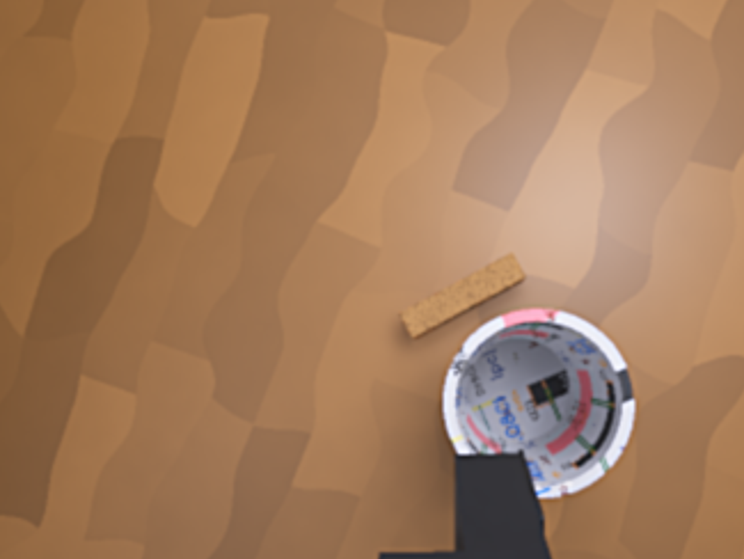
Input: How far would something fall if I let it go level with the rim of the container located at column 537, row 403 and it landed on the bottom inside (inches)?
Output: 4.1 in
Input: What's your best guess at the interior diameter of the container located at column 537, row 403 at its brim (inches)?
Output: 2.5 in
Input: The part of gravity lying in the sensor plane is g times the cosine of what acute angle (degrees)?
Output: 79 deg
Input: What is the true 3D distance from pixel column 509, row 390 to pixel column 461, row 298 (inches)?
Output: 2.3 in
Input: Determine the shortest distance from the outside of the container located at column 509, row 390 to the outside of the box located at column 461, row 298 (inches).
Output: 0.7 in
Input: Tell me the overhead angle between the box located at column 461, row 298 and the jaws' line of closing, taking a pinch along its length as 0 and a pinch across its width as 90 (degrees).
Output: 27 deg
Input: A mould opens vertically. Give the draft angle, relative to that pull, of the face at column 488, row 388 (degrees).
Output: 90 deg
